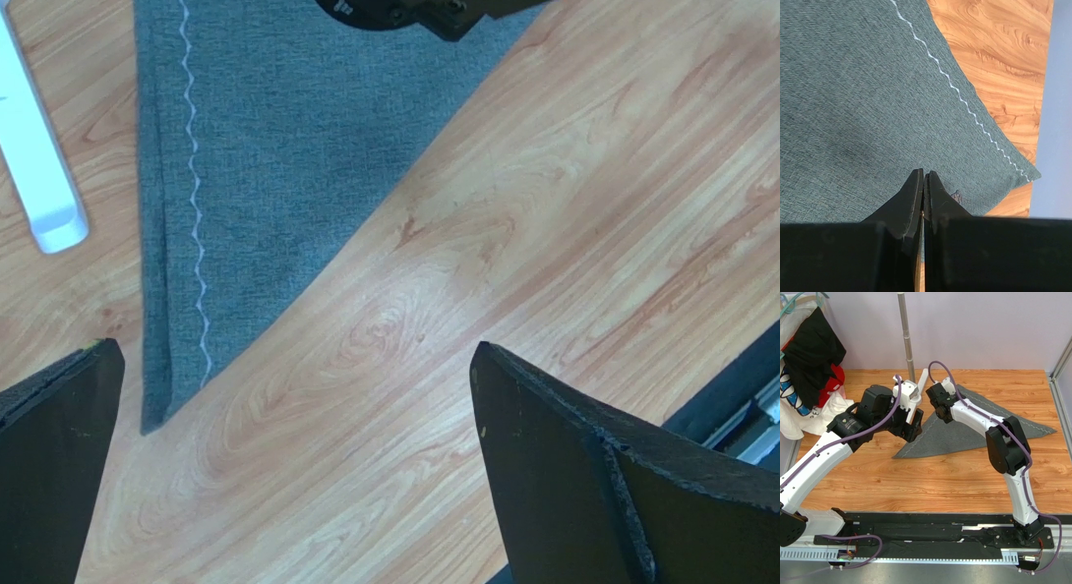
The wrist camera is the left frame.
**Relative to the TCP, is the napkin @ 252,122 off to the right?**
No

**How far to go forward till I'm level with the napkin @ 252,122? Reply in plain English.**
Projected onto the approach axis, the distance from the fingertips to the napkin @ 252,122 comes to 253 millimeters.

